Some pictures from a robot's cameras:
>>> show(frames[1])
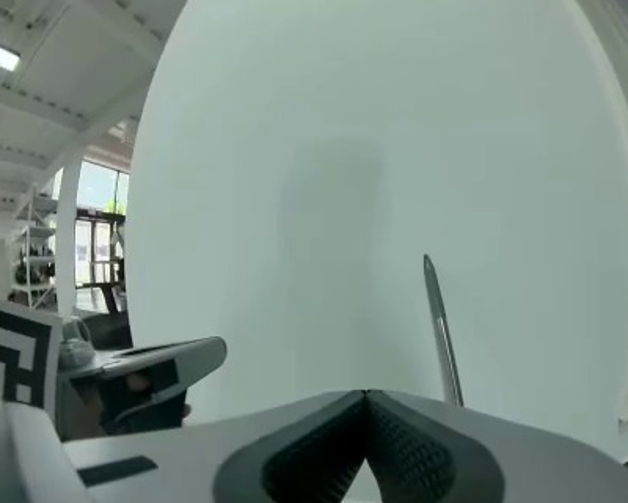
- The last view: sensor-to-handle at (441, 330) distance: 38.5 centimeters.
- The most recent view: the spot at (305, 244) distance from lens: 48.7 centimeters.
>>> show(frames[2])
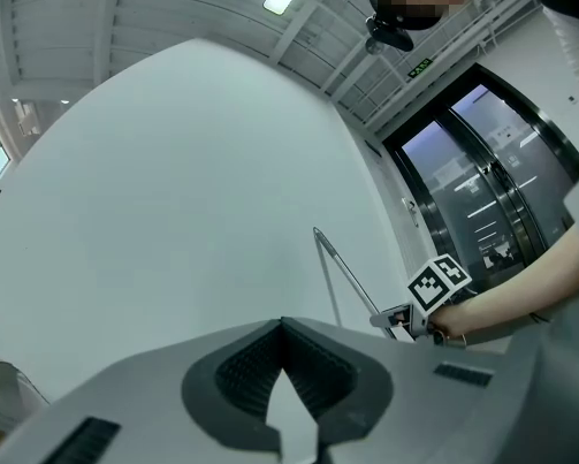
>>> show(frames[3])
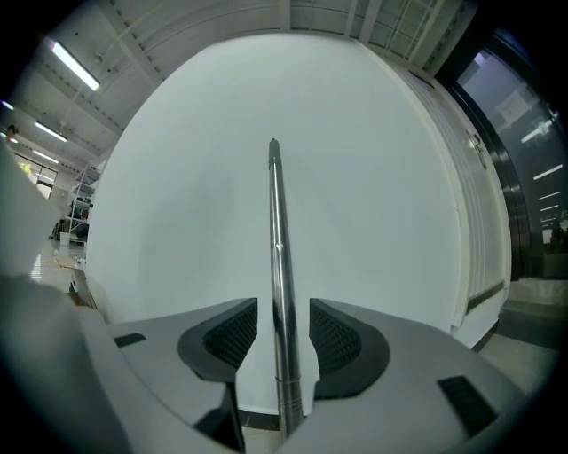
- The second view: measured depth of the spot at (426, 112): 181.2 centimeters.
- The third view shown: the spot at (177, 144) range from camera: 34.1 centimeters.
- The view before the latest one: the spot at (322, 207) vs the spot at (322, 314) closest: The spot at (322, 314).
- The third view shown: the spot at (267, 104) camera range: 35.2 centimeters.
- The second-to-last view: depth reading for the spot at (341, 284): 52.6 centimeters.
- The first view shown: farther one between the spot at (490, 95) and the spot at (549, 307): The spot at (490, 95).
